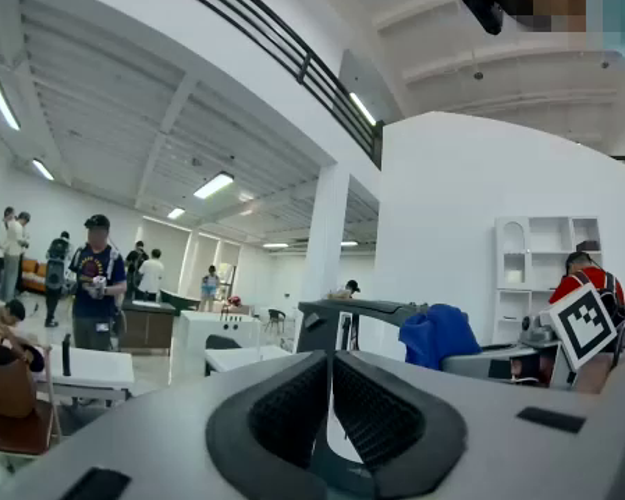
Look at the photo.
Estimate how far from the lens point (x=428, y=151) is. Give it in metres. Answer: Approx. 2.364 metres.
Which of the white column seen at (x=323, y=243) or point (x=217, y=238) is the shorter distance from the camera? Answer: The white column seen at (x=323, y=243).
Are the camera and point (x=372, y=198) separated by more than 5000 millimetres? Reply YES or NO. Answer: NO.
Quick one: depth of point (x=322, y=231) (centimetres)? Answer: Approx. 190.0 centimetres.
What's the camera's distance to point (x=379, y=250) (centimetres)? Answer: Approx. 252.6 centimetres.
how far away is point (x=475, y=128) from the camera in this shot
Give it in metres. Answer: Approx. 1.979 metres.
